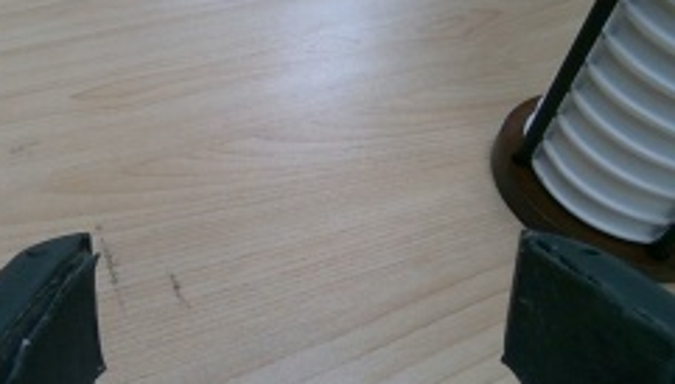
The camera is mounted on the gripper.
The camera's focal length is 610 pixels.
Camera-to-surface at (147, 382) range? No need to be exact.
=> 19 centimeters
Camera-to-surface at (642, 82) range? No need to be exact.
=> 23 centimeters
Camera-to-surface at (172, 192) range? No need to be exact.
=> 25 centimeters
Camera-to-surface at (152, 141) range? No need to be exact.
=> 27 centimeters
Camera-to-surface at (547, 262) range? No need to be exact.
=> 10 centimeters
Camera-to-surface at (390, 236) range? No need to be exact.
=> 26 centimeters
